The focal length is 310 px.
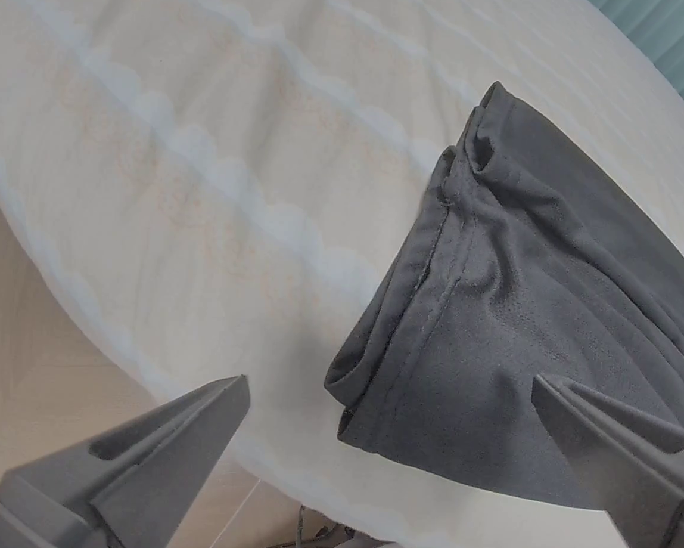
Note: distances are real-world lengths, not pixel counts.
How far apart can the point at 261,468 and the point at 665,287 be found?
29.6 cm

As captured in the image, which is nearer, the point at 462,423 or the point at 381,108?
the point at 462,423

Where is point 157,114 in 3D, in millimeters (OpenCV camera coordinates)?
(-82, -66, 115)

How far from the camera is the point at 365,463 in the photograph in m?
0.107

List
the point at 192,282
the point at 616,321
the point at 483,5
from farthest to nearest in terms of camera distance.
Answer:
the point at 483,5, the point at 616,321, the point at 192,282

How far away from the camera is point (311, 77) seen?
5.55 inches

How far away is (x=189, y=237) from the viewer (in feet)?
0.352

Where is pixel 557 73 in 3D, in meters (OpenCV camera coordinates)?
(0.218, -0.202, 0.228)

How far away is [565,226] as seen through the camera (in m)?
0.142

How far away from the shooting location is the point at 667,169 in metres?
0.253

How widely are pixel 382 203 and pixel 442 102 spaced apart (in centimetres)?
8.9

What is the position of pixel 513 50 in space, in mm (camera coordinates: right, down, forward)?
(157, -208, 215)

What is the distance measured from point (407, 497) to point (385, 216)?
4.54 inches

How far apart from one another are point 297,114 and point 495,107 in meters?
0.122

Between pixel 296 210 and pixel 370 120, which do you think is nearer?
pixel 296 210

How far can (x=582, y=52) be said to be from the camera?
0.941 feet

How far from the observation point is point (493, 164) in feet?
0.449

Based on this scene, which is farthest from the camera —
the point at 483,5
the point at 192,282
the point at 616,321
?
the point at 483,5

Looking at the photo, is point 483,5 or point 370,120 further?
point 483,5

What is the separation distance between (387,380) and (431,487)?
53 mm

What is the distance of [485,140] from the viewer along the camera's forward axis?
14.5 cm

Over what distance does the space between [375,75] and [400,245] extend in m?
0.105

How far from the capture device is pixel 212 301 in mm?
106
